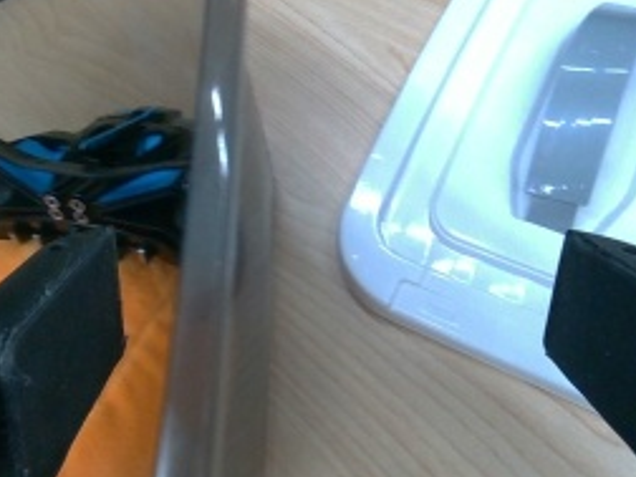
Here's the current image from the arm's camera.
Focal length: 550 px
**Out of point (321,79) and the lid @ (632,122), which is closer in?**
the lid @ (632,122)

**Which is closer to the camera if you compare point (415,435) and point (309,182)?**
point (415,435)

**is the grey handle @ (586,109) closer than 30 cm to the camera
Answer yes or no.**
yes

**Say which is nearer to the lens: point (347,54) or point (84,258).**
point (84,258)

**Compute the depth of point (200,387) in camera coordinates.**
10.8 cm

**Say whether point (281,220) is located less than 60 cm from the camera that shot this. Answer yes or no.**
yes

**How far do you reckon the grey handle @ (586,109) is from point (84,258)?**
19.9 cm

